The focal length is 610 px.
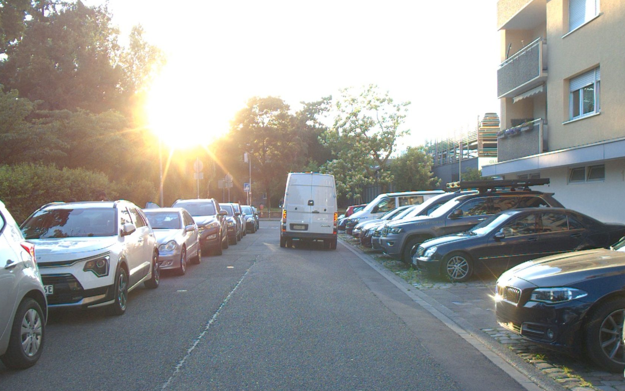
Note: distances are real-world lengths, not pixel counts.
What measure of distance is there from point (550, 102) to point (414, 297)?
13634 millimetres

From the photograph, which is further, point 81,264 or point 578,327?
point 81,264

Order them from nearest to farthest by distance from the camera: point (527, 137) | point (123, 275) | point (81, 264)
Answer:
point (81, 264) < point (123, 275) < point (527, 137)

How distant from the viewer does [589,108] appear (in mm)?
19808

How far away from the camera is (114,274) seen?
7.90m

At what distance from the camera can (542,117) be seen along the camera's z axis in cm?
2520

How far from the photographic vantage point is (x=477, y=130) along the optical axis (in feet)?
200

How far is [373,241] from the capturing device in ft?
59.8

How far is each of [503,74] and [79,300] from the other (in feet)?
71.5

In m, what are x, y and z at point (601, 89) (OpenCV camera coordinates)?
(8.62, -3.02, 18.24)

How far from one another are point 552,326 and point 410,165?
65.1 meters

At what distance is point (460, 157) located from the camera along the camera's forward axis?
219ft

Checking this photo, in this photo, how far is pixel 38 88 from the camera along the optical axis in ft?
131

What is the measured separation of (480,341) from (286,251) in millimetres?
13317

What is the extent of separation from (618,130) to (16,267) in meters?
16.3

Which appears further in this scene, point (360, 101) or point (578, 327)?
point (360, 101)

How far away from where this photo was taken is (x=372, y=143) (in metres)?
58.7

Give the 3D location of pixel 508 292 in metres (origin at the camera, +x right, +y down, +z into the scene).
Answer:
(2.13, 1.01, 6.65)

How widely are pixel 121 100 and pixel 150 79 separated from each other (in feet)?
52.4

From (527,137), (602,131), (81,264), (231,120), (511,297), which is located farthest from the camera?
(231,120)

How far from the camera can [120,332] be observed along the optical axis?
7.27 m

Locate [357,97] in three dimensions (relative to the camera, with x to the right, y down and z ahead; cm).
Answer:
(434, -906, 5927)

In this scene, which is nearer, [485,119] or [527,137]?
[527,137]
